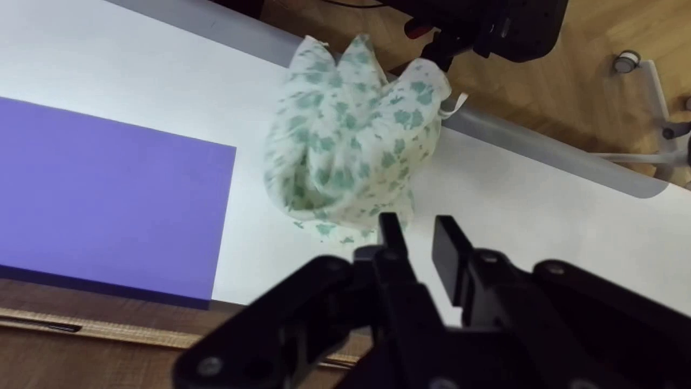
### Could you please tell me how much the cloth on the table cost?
I'm sorry, but the photo can't show what the cloth cost.

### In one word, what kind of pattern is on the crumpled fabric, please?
Leaves

### How far is the white table at x=518, y=211 to the point at x=506, y=162 in metres? A rough figure will do. Use a full sentence.
The segment joining the white table at x=518, y=211 and the point at x=506, y=162 has a length of 0.06 m.

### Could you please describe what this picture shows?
A black robot gripper is over a white table where a crumpled white cloth with green markings lies, with a purple rectangle to the left and a wooden floor beyond.

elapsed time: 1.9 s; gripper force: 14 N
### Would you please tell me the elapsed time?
It is 1.9 s.

